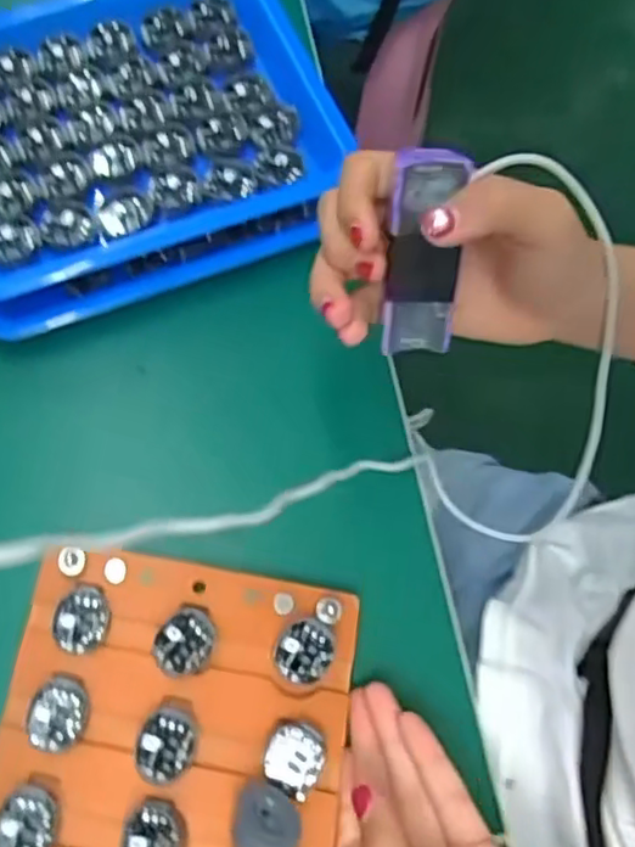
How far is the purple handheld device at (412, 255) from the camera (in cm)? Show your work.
Endpoints: (436, 149), (409, 353)
Actual size ≈ 8.1 cm
Apparent size = √((436 − 409)² + (353 − 149)²) = 206 px
Focal length ≈ 750 px
Depth = focal length × actual size / apparent size = 750 × 8.1 / 206 = 29.5 cm
